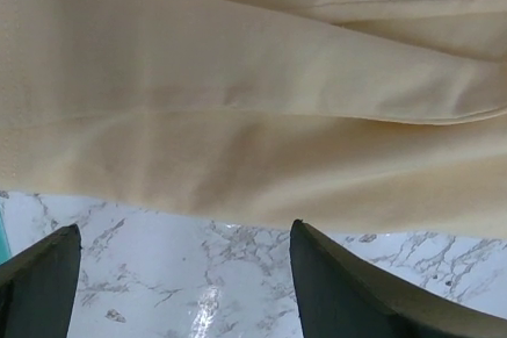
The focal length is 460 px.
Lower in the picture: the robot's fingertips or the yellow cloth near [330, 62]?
The robot's fingertips.
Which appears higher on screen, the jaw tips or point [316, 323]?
The jaw tips.
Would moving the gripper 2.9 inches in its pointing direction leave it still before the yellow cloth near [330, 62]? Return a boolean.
False
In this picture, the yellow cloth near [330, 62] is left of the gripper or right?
Right.
